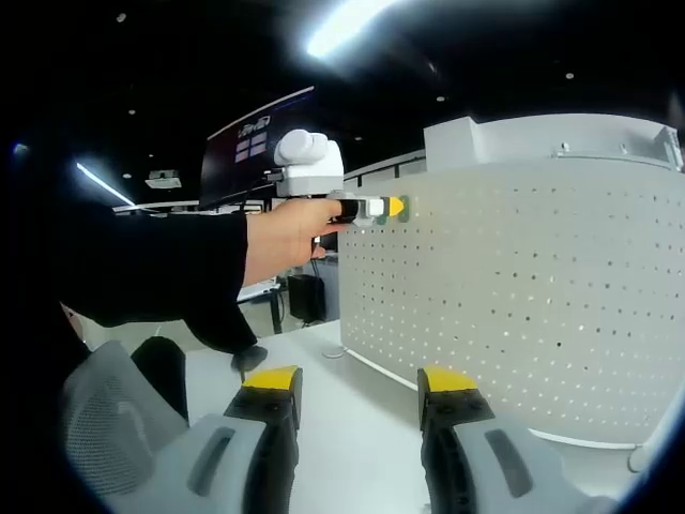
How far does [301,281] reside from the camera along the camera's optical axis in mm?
2576

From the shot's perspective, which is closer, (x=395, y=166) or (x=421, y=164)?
(x=421, y=164)

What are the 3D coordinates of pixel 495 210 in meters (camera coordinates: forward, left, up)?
(0.240, -0.173, 0.066)

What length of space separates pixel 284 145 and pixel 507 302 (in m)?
0.316

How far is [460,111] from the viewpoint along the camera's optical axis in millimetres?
2161

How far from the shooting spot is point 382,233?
1.306ft

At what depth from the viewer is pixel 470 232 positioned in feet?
0.890

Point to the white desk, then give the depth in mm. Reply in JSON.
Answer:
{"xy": [353, 428], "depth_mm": 271}

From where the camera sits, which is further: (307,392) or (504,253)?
(307,392)

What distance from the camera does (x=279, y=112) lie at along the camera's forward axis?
1.957 feet

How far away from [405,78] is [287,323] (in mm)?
3199

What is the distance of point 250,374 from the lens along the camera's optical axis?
397 mm

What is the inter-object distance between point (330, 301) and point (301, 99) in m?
2.245

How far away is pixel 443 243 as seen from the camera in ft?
1.002

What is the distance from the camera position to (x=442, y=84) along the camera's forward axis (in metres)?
1.785

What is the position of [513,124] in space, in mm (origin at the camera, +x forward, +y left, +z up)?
(1794, -1824, 1615)

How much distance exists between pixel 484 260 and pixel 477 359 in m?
0.140

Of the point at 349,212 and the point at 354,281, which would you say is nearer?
the point at 349,212
